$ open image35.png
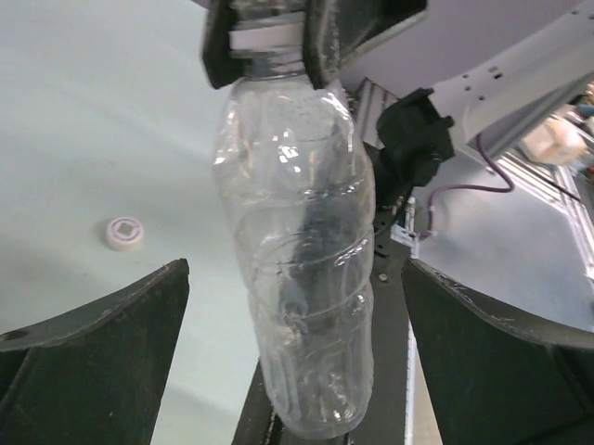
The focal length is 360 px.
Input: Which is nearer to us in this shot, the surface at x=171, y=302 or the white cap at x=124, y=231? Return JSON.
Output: {"value": "surface at x=171, y=302"}
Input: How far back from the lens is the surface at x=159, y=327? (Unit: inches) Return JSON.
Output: {"value_in": 4.7}
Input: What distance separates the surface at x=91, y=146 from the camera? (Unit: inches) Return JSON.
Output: {"value_in": 14.4}
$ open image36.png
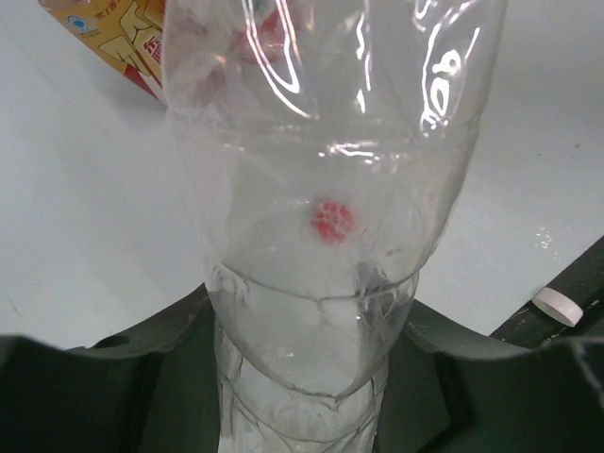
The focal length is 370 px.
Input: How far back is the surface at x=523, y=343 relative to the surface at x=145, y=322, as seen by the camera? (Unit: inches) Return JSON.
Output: {"value_in": 6.6}
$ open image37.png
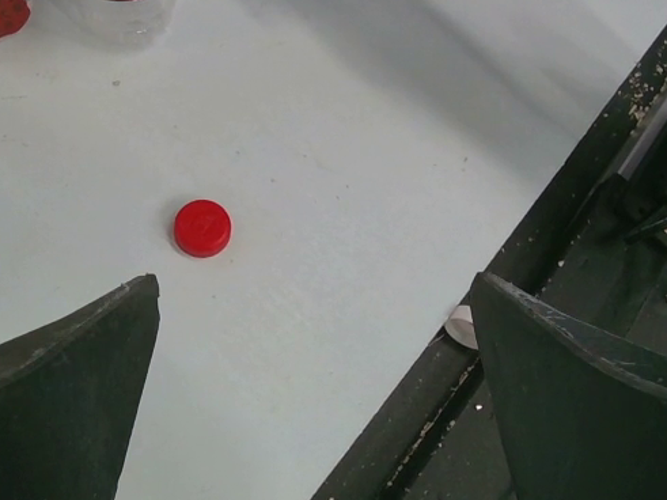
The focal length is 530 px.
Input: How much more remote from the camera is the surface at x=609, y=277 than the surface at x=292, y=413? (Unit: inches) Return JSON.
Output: {"value_in": 2.9}
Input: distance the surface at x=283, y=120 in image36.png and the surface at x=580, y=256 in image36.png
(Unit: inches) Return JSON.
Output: {"value_in": 9.8}
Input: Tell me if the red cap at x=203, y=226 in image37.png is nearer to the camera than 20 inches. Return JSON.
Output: {"value": true}
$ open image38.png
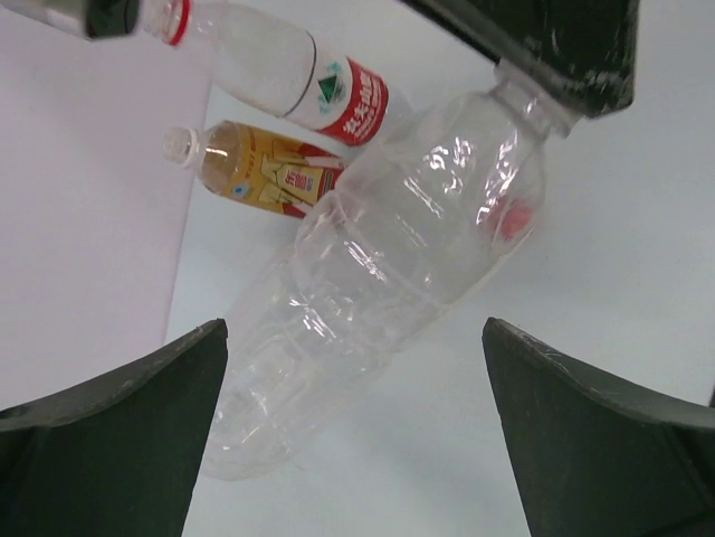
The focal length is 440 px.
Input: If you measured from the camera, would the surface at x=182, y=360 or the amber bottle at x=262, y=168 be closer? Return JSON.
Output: {"value": "surface at x=182, y=360"}
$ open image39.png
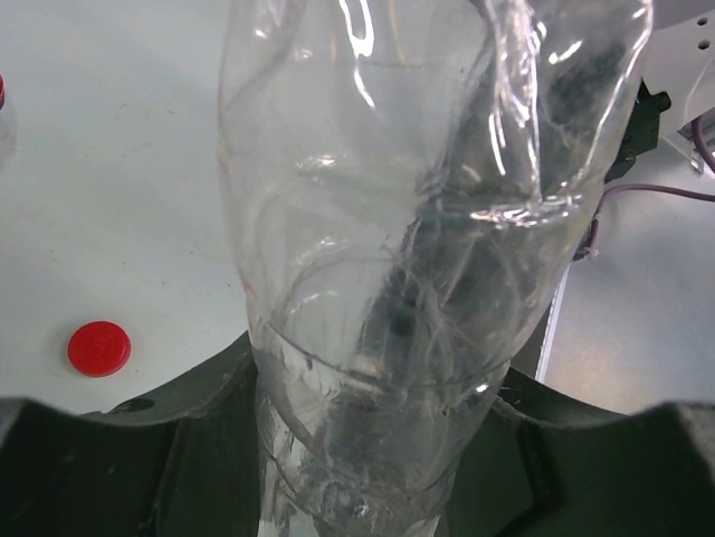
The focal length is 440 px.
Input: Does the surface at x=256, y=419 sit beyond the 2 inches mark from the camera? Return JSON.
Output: {"value": true}
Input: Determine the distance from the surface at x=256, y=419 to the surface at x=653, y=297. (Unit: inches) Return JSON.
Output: {"value_in": 19.5}
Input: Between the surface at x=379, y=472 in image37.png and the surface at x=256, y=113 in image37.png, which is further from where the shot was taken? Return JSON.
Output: {"value": "surface at x=256, y=113 in image37.png"}
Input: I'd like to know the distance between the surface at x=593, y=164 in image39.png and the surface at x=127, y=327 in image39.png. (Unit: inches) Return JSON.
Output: {"value_in": 13.8}
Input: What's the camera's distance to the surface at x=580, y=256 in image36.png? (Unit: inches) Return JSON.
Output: {"value_in": 10.0}
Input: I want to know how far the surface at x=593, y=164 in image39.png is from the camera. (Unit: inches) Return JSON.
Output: {"value_in": 13.1}
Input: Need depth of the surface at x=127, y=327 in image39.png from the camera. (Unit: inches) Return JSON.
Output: {"value_in": 10.5}
